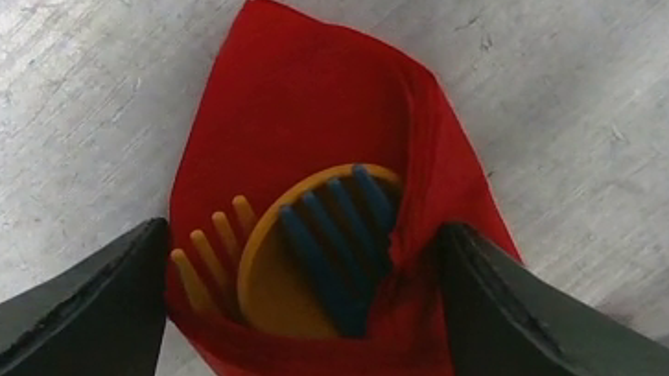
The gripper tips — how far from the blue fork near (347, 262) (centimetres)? 1.2 centimetres
